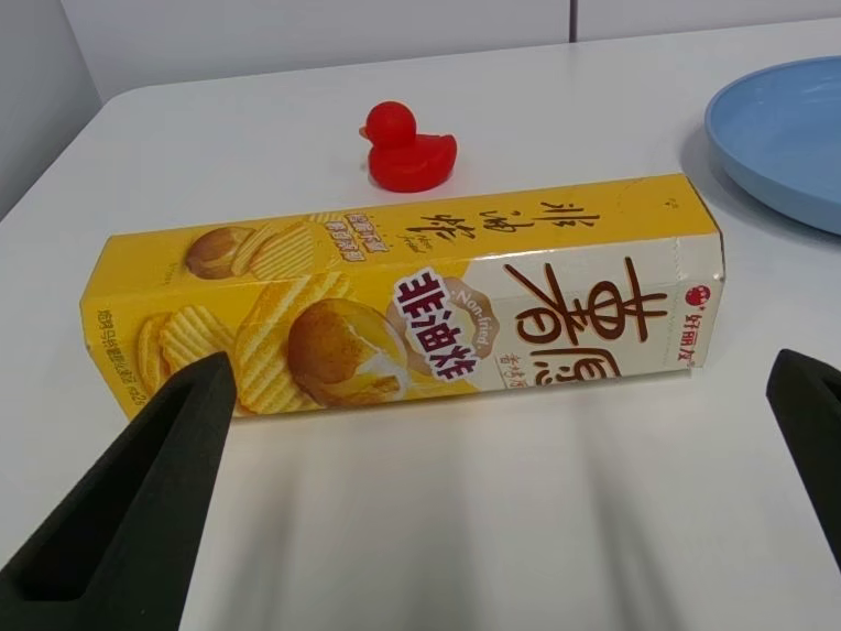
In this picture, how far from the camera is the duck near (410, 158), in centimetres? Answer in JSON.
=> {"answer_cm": 38.3}
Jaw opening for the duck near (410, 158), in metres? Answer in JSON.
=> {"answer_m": 0.035}
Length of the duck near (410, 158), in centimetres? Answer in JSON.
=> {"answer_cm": 5.1}
